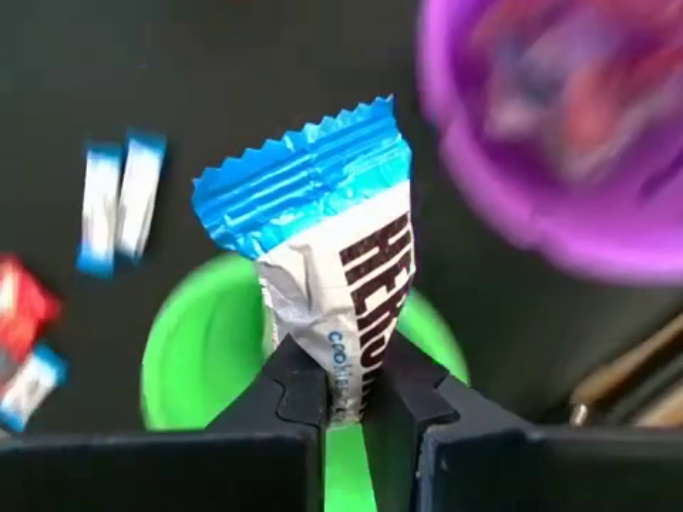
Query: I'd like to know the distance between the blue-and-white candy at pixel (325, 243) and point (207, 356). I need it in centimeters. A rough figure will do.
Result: 24 centimeters
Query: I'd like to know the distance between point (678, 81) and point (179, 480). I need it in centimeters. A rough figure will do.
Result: 32 centimeters
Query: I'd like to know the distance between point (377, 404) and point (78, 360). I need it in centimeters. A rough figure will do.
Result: 42 centimeters
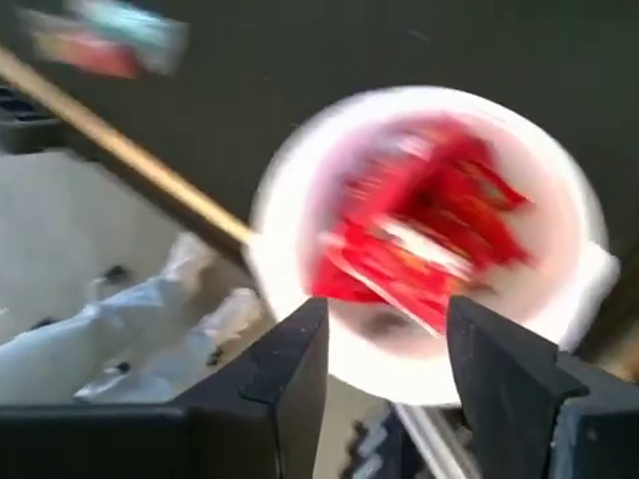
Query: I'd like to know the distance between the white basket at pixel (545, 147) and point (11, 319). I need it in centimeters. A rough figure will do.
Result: 190 centimeters
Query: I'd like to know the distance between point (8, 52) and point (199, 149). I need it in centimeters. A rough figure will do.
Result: 17 centimeters
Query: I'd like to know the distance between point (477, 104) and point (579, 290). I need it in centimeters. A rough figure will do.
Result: 9 centimeters
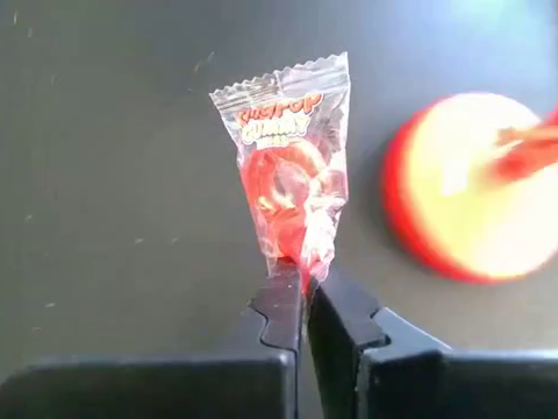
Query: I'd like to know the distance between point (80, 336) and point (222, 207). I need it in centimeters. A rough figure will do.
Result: 12 centimeters
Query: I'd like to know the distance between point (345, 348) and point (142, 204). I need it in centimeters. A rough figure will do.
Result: 22 centimeters
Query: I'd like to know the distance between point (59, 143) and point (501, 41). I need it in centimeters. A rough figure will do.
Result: 38 centimeters
